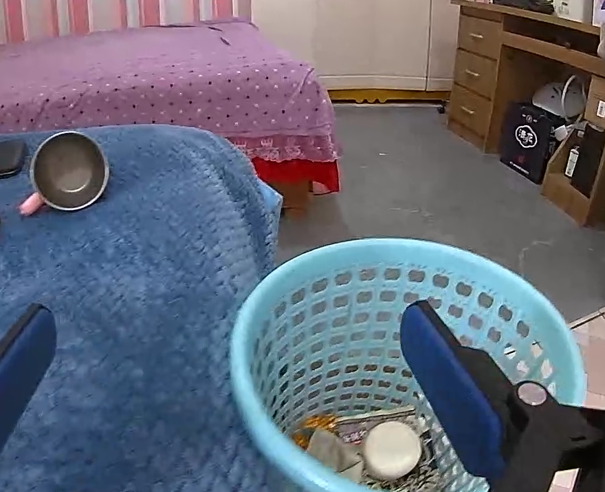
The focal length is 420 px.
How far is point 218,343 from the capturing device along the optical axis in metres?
0.266

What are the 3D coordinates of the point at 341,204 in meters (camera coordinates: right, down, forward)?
(0.136, -0.141, 1.472)

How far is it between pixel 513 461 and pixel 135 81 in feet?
3.749

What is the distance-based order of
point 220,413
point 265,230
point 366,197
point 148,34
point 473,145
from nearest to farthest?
point 220,413 → point 265,230 → point 366,197 → point 148,34 → point 473,145

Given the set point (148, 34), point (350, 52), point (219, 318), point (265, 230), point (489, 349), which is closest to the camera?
point (219, 318)

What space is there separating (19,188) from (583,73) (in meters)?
1.971

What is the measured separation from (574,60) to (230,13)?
2.293 meters

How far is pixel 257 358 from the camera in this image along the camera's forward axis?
290 mm

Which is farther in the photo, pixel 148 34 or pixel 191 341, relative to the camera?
pixel 148 34

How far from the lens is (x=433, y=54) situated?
8.339 ft

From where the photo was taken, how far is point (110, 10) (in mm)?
2392

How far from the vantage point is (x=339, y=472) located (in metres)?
0.346

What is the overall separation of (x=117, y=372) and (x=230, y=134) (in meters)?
0.959

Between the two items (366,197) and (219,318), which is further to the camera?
(366,197)

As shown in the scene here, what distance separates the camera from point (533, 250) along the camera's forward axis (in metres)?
1.268

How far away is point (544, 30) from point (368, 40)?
1199 millimetres

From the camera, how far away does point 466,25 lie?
1888 millimetres

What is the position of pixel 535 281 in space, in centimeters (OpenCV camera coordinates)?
(70.6, 12.8, 113.8)

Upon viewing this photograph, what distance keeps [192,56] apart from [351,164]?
2.744 ft

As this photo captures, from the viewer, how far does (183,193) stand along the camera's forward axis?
0.414 meters

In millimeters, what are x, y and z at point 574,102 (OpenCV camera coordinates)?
(1237, -554, 1519)

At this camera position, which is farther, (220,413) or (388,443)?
(388,443)

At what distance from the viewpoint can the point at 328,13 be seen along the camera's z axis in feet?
7.401
